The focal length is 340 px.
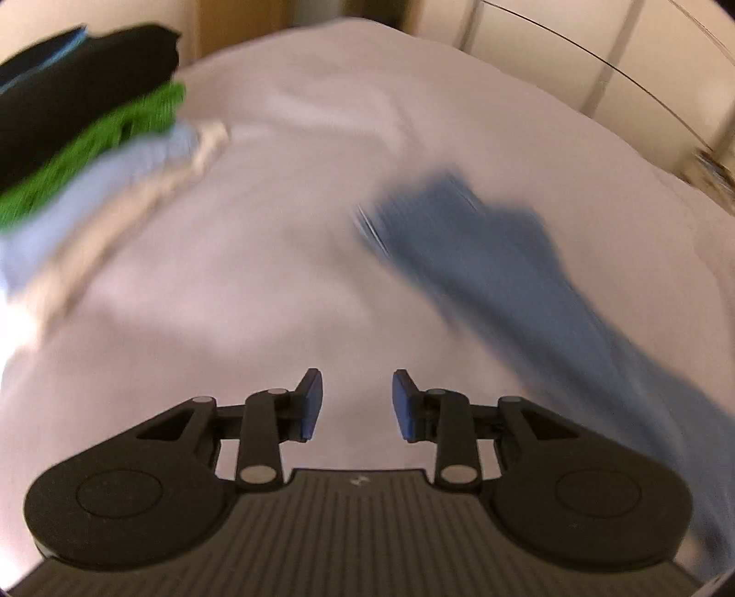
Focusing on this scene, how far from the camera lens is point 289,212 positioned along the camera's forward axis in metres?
0.292

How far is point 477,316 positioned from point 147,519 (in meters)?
0.270

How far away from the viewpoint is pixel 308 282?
0.857ft

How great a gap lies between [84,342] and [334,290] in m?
0.202

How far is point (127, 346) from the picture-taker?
0.204m

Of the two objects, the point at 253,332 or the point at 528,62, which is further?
the point at 528,62

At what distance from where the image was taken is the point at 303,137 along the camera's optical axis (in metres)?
0.350

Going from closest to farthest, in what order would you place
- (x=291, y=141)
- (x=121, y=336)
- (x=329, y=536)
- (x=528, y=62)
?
1. (x=329, y=536)
2. (x=121, y=336)
3. (x=291, y=141)
4. (x=528, y=62)

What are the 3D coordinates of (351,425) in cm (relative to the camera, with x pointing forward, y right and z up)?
(21.1, -0.6, -8.2)

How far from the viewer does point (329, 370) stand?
0.229 meters

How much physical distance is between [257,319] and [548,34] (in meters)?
1.982

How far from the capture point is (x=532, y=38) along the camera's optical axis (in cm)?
125.9

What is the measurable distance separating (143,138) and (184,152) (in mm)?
51

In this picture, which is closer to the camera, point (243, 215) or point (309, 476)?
point (309, 476)

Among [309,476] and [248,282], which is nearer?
[309,476]

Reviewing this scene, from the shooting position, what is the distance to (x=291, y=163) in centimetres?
32.5

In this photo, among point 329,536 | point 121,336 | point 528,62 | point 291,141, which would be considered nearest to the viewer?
point 329,536

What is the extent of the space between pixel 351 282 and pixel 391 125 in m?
0.230

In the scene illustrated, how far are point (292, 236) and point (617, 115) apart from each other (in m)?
2.014

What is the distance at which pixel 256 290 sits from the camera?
0.250 meters

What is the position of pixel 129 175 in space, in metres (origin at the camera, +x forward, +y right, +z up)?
(0.251, -0.214, 0.112)

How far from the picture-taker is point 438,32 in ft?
4.822

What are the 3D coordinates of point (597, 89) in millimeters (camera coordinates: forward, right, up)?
(1262, 1270, 1115)
